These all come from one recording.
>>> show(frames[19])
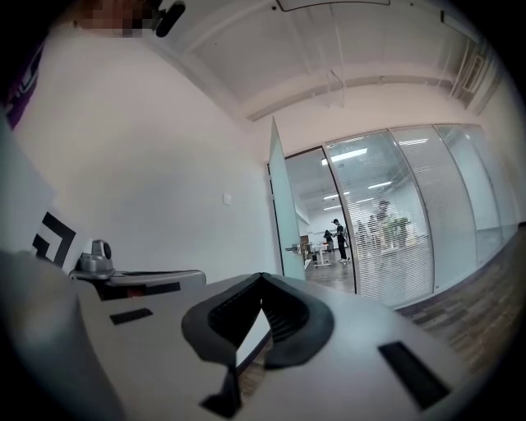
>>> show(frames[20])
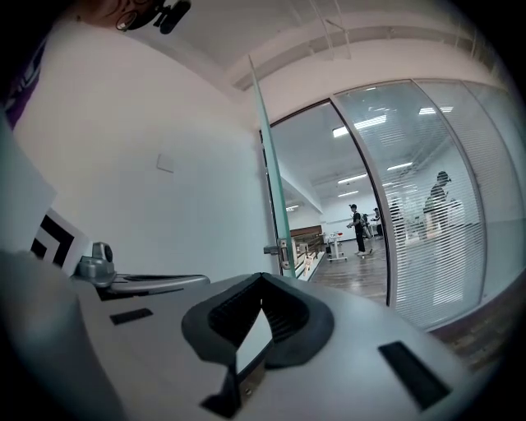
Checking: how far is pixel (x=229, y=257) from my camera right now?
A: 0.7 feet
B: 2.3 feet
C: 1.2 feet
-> B
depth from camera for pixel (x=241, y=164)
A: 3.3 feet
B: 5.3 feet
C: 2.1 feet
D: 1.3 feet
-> A
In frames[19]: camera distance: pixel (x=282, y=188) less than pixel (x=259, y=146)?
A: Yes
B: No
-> A
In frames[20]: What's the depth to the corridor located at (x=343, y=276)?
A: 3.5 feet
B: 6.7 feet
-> B
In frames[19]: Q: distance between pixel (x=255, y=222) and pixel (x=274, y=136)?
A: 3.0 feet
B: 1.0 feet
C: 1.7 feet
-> A
